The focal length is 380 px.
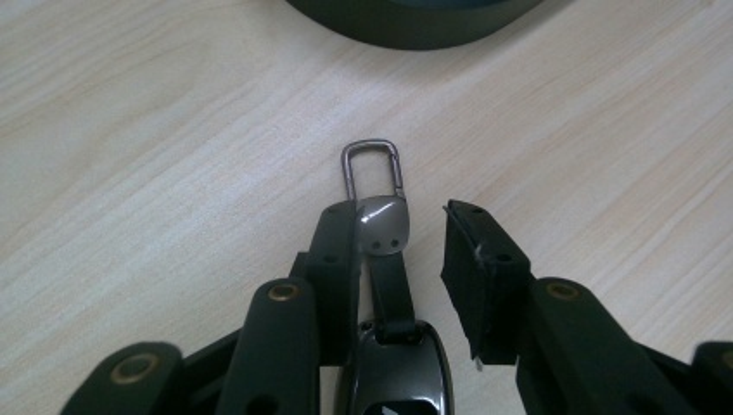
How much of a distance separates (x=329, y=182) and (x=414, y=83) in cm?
5.2

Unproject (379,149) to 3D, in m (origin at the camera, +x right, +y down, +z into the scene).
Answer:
(0.006, -0.022, 0.143)

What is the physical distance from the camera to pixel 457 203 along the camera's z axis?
0.102 metres

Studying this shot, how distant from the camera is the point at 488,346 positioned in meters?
0.079

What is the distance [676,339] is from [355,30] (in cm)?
18.2

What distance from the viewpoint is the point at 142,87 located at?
0.132 metres

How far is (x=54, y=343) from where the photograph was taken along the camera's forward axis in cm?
12.2

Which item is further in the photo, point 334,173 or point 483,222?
point 334,173

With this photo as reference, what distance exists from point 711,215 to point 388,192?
0.477ft

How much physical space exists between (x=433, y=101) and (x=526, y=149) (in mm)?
43

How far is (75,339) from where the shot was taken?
12.3cm

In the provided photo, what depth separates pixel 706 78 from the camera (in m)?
0.168

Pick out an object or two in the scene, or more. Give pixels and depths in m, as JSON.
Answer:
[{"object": "silver carabiner clip", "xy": [372, 172], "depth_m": 0.142}, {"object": "black car key fob", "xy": [393, 381], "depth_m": 0.119}]

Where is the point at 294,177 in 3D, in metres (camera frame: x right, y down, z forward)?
(-0.026, -0.011, 0.137)

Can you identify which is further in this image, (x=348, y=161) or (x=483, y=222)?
(x=348, y=161)

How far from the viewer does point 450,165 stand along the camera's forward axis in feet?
0.481

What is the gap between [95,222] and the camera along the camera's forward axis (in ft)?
0.414
